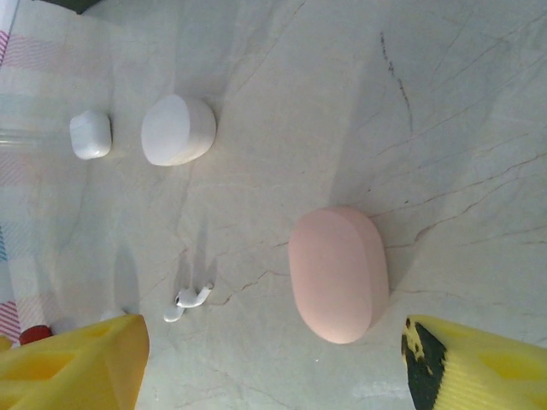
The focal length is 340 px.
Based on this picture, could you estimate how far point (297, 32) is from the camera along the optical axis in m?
0.173

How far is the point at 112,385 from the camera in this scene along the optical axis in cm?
7.5

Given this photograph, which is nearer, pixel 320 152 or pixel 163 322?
pixel 320 152

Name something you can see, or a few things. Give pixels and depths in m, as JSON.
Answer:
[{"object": "pink case", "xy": [338, 273], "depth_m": 0.142}]

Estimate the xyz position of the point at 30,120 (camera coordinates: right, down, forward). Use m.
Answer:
(-0.353, -0.127, 0.491)

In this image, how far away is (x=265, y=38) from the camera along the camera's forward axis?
0.616 feet

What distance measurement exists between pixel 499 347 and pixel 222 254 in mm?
178

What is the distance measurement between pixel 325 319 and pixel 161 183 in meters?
0.180

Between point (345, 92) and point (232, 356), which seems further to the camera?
point (232, 356)

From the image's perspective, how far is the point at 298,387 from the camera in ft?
0.641

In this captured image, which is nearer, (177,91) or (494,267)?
(494,267)

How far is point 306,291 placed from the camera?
0.507ft

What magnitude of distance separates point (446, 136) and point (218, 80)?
0.143 m

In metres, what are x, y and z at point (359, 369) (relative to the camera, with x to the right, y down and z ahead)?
(0.045, 0.082, 0.168)

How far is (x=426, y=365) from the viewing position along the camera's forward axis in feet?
0.260

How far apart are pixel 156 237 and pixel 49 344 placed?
0.217 metres

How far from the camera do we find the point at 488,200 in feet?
0.411

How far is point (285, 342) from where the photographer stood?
199 mm
